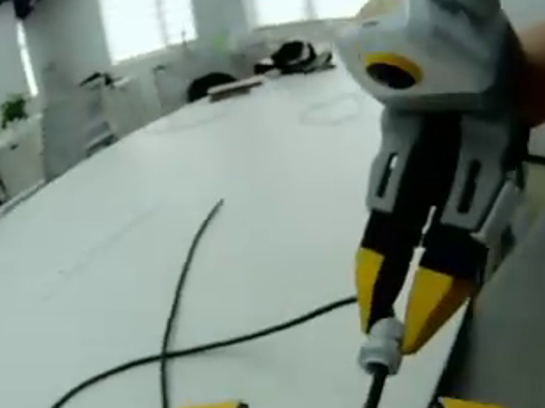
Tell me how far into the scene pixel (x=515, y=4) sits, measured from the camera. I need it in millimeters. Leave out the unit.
1580
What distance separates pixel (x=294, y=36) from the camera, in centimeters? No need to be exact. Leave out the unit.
258
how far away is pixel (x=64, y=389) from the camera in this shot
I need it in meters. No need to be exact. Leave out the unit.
0.36
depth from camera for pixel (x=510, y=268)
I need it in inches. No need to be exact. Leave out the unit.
11
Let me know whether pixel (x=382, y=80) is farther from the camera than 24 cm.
Nope
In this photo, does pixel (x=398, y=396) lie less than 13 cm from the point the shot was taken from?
Nope
